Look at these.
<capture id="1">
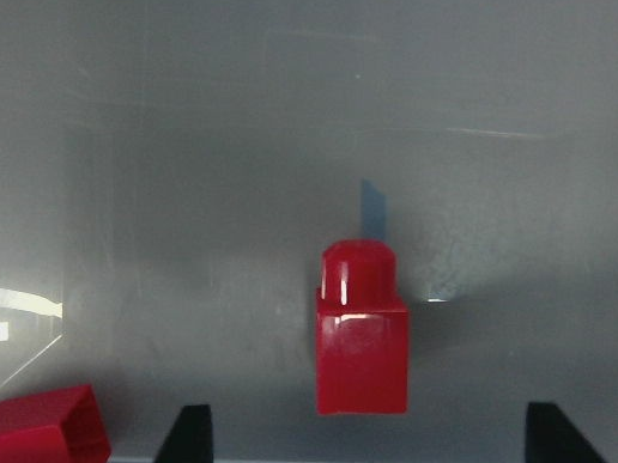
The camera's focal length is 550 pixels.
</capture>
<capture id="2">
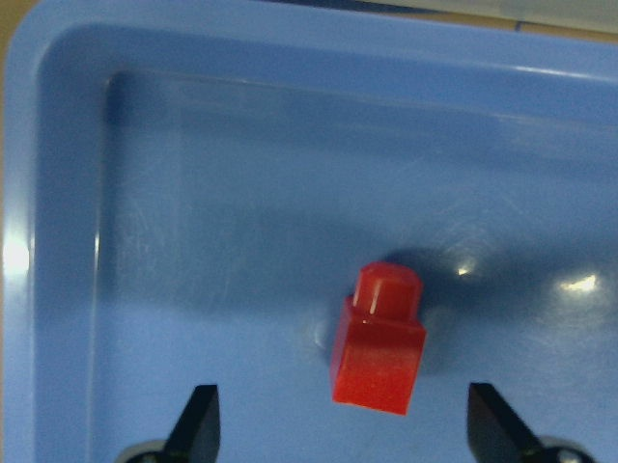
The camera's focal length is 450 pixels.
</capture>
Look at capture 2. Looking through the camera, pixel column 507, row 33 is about 0.15m away.
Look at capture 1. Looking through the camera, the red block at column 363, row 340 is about 0.19m away.
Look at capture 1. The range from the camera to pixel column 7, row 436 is 0.19m.
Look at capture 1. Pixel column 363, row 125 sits 0.21m from the camera.
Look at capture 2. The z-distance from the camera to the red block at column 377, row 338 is 0.18m.
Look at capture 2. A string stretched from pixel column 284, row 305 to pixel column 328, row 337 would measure 0.03m.
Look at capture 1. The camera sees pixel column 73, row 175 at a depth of 0.21m.
